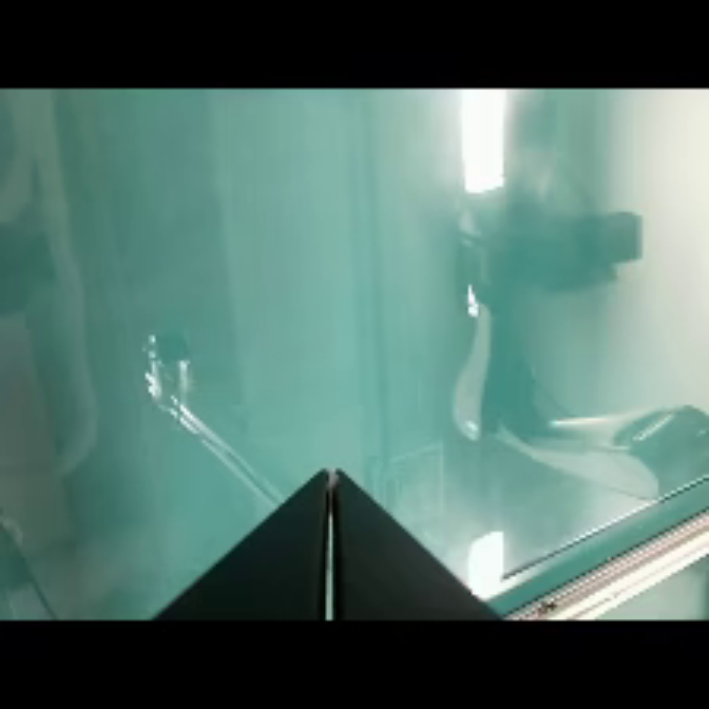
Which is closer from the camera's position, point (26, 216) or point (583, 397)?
point (26, 216)

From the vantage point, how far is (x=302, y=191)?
0.329 m

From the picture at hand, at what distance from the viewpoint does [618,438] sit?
1.593 feet

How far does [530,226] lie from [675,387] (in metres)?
0.181

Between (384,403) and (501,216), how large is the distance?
4.44 inches

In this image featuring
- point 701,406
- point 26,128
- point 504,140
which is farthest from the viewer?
point 701,406

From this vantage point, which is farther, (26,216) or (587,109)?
(587,109)

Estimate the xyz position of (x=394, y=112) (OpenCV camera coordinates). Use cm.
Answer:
(2.9, -11.4, 34.1)

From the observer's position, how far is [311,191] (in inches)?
13.04

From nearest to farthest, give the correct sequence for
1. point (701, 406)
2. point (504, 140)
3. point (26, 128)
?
1. point (26, 128)
2. point (504, 140)
3. point (701, 406)

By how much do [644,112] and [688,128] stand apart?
0.040 metres

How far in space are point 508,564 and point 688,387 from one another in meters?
0.173

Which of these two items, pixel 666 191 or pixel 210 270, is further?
pixel 666 191

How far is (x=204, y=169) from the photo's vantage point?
0.306m

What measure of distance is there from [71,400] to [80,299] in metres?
0.042

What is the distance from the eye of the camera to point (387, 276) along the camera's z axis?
1.191 feet

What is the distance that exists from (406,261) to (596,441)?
0.195m

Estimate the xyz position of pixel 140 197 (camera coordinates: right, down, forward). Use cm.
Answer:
(-7.4, -6.6, 29.7)

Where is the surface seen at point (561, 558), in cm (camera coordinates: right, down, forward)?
(14.9, 12.4, 49.1)

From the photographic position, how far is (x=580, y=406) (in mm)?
457

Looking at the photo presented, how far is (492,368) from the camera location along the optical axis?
0.413m

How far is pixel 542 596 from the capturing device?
0.491 m

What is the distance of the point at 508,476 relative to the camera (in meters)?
0.443
